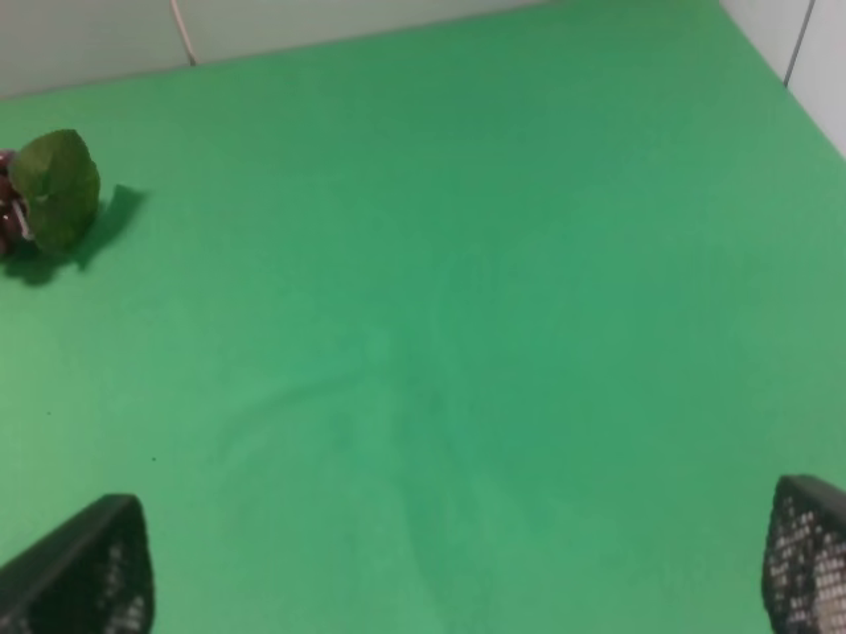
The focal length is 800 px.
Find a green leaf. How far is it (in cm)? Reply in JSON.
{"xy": [57, 186], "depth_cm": 47.8}
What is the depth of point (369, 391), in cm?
43.8
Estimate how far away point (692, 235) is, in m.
0.491
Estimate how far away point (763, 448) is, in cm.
40.0
